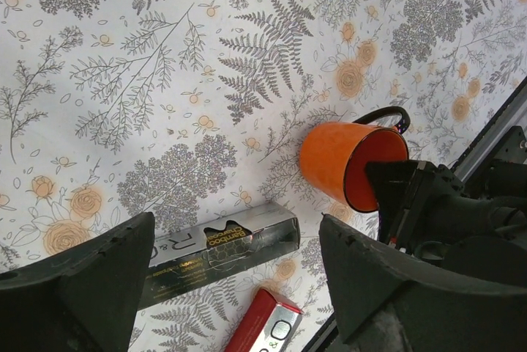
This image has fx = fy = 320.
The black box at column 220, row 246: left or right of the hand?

Left

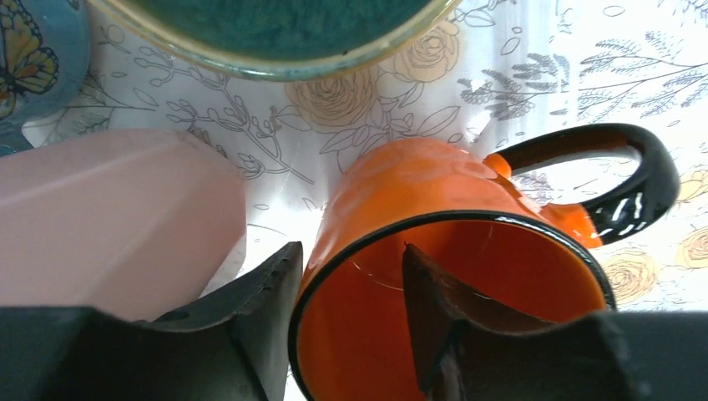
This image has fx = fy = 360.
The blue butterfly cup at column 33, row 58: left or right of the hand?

Left

